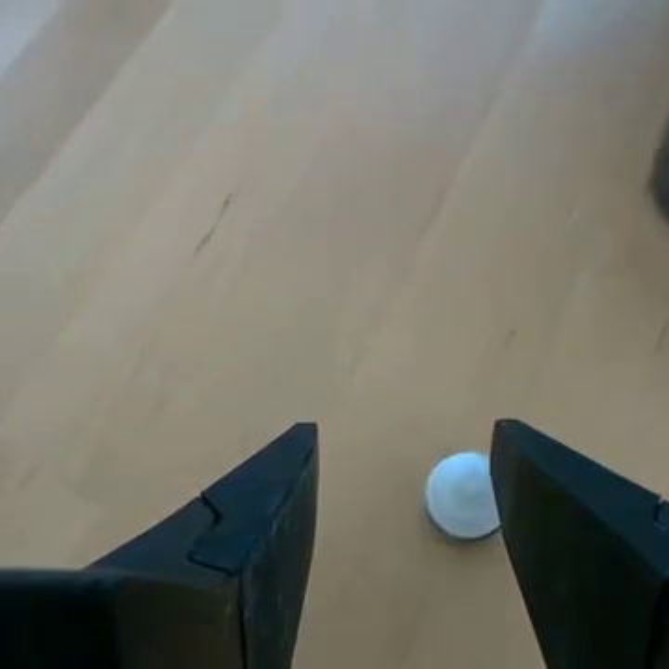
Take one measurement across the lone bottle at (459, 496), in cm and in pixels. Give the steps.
Actual span ≈ 2.2 cm
Edges: (452, 453), (466, 539)
Apparent span = √((466 - 452)² + (539 - 453)²) = 87 px
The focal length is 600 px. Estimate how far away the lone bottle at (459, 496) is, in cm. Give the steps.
Depth = focal length · actual span / apparent span = 600 · 2.2 / 87 = 15.2 cm
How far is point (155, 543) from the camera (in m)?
0.063
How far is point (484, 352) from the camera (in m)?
0.177
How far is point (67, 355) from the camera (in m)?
0.189
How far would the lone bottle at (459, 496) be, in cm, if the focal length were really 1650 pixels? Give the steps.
Depth = focal length · actual span / apparent span = 1650 · 2.2 / 87 = 41.7 cm
